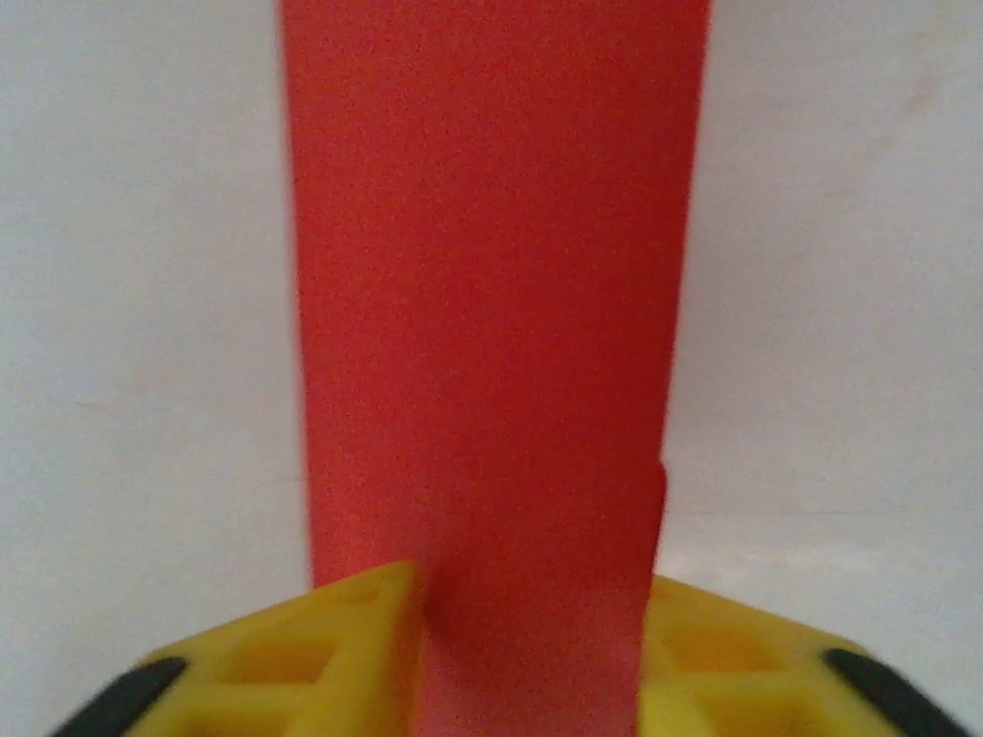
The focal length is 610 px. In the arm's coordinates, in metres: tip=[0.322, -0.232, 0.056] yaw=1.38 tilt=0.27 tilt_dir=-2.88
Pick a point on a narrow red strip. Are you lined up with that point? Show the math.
Narrow red strip: at (492, 307)
Spot straight below the gripper: (502, 592)
Gap right in the picture ≈ -0.001 m
Gap up in the picture ≈ 0.044 m
Picture right, in the arm's axes = (cos(yaw), sin(yaw)) = (cos(1.38), sin(1.38)) = (0.190, 0.982)
Picture up, in the arm's axes = (-sin(yaw), cos(yaw)) = (-0.982, 0.190)
Move = gap right × picture right + gap up × picture up = -0.001 × (0.190, 0.982) + 0.044 × (-0.982, 0.190) = (-0.043, 0.007) m
New position = tip + move = (0.322, -0.232) + (-0.043, 0.007) = (0.279, -0.225) m
Distance to move = √((-0.043)² + 0.007²) = 0.044 m
Lined up (within 0.02 m)? 0.044 ≥ 0.02, so no
